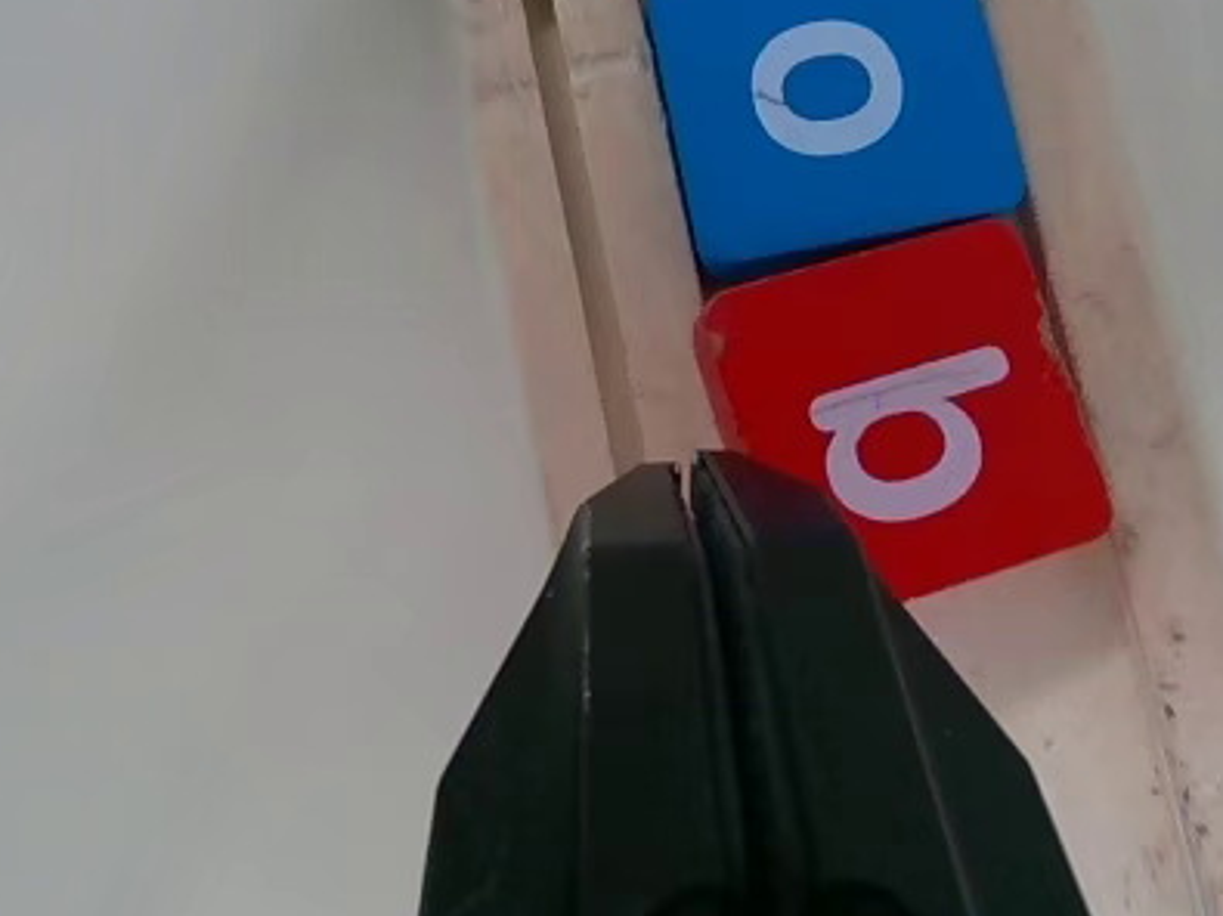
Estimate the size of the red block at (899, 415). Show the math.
Actual size ≈ 2.9 cm
Edges: (849, 257), (954, 584)
Apparent size = √((954 − 849)² + (584 − 257)²) = 343 px
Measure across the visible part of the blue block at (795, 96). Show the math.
Actual size ≈ 3.0 cm
Edges: (668, 125), (992, 53)
Apparent size = √((992 − 668)² + (125 − 53)²) = 332 px
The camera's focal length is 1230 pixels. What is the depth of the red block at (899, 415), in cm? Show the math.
Distance from the camera = focal length × actual size / apparent size = 1230 × 2.9 / 343 = 10.4 cm
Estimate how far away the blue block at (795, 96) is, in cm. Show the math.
Distance from the camera = focal length × actual size / apparent size = 1230 × 3.0 / 332 = 11.1 cm
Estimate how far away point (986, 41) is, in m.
0.112
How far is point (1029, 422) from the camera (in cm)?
10.5
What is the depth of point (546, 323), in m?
0.119
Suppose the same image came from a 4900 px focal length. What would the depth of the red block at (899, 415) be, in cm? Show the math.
Distance from the camera = focal length × actual size / apparent size = 4900 × 2.9 / 343 = 41.4 cm
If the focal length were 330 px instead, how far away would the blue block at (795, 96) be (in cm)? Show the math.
Distance from the camera = focal length × actual size / apparent size = 330 × 3.0 / 332 = 3.0 cm
